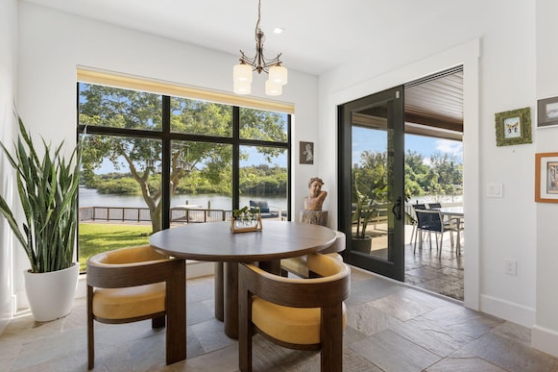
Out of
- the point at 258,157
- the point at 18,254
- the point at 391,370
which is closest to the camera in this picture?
the point at 391,370

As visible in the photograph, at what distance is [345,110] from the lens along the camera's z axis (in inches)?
160

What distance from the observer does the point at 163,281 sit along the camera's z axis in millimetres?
1757

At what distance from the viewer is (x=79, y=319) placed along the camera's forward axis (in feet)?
8.05

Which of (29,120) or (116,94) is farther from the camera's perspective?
(116,94)

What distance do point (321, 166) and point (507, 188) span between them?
243cm

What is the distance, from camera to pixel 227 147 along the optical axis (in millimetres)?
3907

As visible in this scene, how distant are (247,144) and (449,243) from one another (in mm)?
4292

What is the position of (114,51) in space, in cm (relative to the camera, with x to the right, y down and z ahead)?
(-178, -146, 303)

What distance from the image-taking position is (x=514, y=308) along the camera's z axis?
7.72 feet

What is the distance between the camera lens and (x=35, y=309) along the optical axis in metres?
2.37

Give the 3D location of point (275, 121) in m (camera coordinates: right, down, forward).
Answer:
(-0.06, -1.00, 4.32)

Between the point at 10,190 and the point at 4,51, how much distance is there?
1176mm

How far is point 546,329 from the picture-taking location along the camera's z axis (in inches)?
77.0

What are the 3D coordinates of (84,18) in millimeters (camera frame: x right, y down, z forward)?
(-2017, -1737, 2898)

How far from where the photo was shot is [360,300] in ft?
9.29

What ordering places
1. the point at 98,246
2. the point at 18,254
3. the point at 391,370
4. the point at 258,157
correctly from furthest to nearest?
the point at 258,157 → the point at 98,246 → the point at 18,254 → the point at 391,370

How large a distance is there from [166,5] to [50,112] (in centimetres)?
156

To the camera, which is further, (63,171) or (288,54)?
(288,54)

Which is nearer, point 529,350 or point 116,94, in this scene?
point 529,350

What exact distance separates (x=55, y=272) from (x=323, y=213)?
2.96 meters

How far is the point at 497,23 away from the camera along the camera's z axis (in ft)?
8.03

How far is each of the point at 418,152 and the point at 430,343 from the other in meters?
4.42
